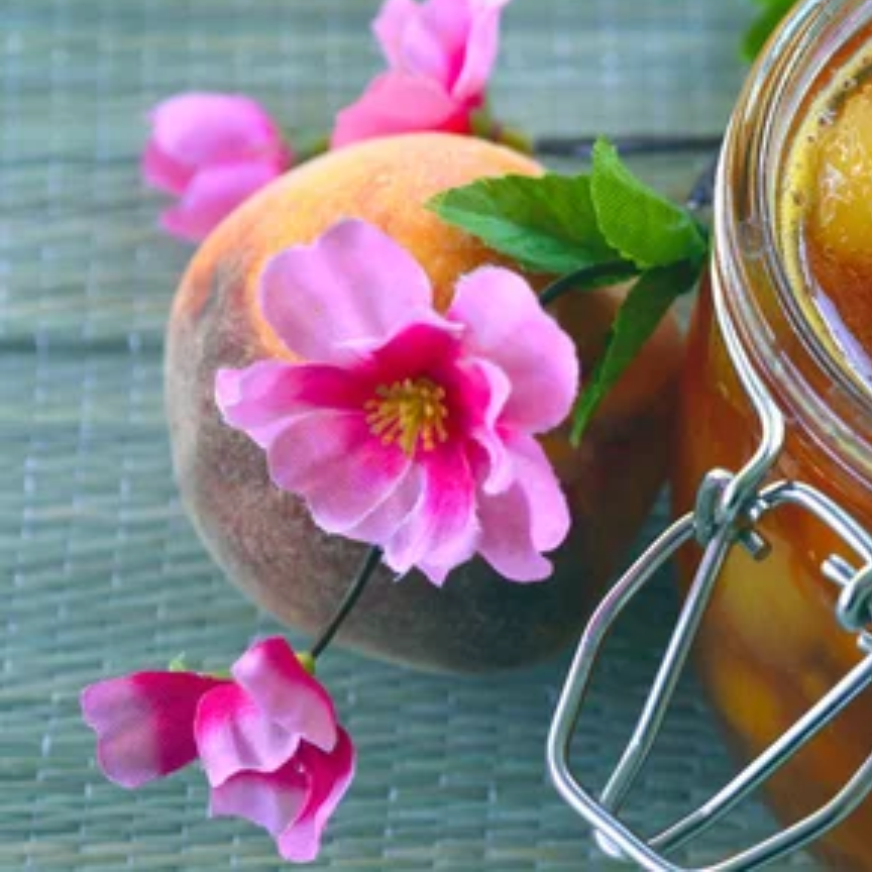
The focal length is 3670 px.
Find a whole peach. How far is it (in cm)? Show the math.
Pixel: (280, 516)
Edges: (243, 207), (564, 643)
Span in pixels = √((564 - 243)² + (643 - 207)²) = 541 px
Physical span ≈ 6.6 cm
Distance = focal length · physical span / span in pixels = 3670 · 6.6 / 541 = 44.8 cm
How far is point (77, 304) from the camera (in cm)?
50.1
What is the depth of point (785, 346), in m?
0.385
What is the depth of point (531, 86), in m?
0.526
